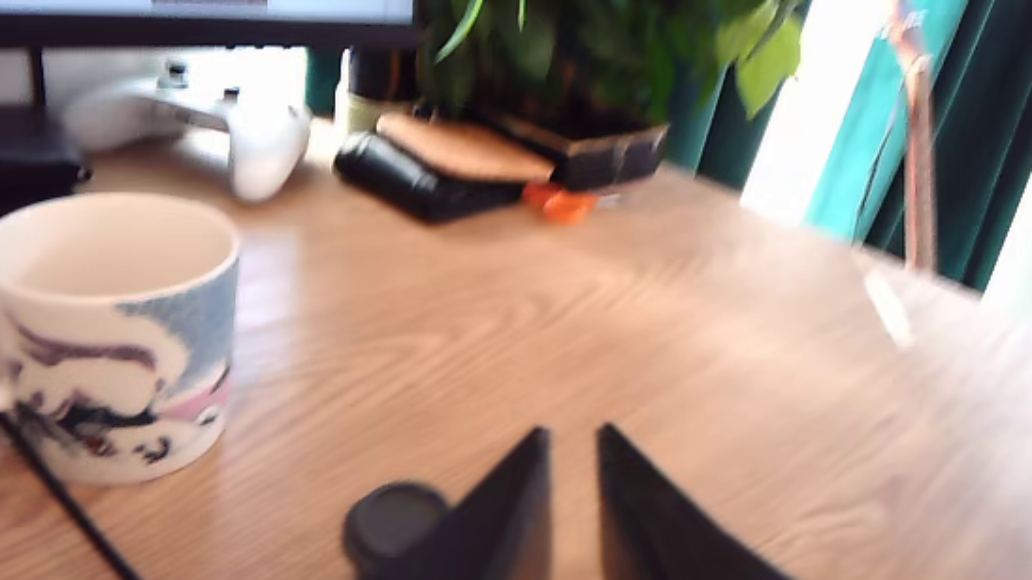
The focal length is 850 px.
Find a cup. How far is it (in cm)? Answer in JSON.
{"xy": [110, 339], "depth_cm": 27.7}
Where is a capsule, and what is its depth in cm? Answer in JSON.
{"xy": [388, 522], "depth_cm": 27.5}
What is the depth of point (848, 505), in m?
0.361
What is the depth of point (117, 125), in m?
0.570
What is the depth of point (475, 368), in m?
0.410
